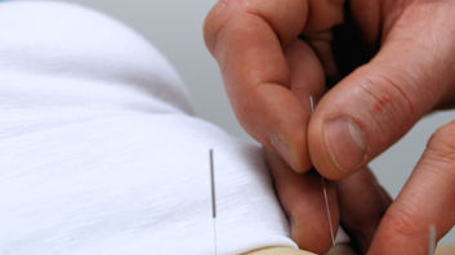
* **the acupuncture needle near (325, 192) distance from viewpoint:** 0.284 m
